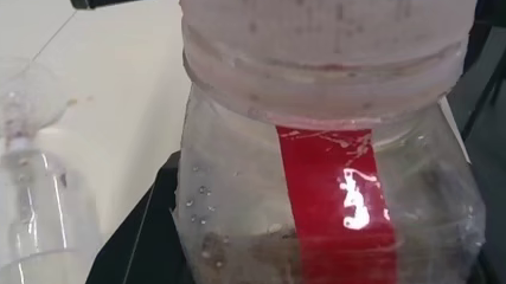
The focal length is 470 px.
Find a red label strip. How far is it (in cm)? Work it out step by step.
Position in the image: (344, 227)
Edges: (302, 263), (395, 251)
Apparent size = √((395 − 302)² + (263 − 251)²) = 94 px
Real size ≈ 1.1 cm
Distance = focal length × real size ÷ apparent size = 470 × 1.1 ÷ 94 = 5.5 cm
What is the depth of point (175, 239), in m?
0.065
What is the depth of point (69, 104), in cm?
35.6
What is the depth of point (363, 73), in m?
0.055
